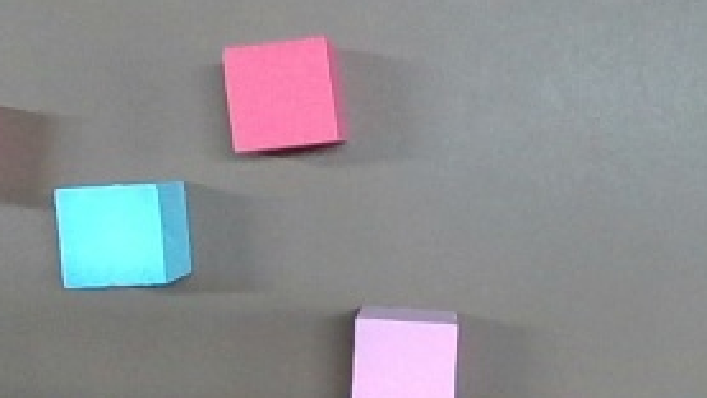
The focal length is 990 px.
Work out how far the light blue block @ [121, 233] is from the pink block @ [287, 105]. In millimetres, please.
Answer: Somewhere around 122 mm.
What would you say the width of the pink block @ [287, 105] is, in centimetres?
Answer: About 6.4 cm, judging by the image.
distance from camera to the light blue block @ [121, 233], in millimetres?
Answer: Depth: 574 mm.
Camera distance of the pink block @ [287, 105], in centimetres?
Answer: Maybe 56.3 cm.
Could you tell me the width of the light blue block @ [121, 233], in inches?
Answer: Approximately 2.9 in.
